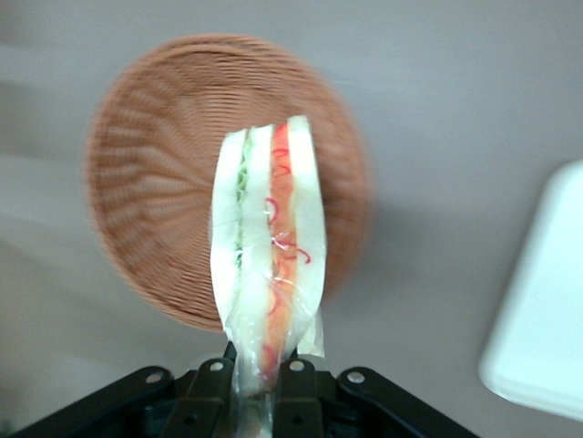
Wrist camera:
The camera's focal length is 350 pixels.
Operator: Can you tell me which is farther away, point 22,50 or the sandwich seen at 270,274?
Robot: point 22,50
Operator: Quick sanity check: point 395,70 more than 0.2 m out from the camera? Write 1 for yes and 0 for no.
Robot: 1
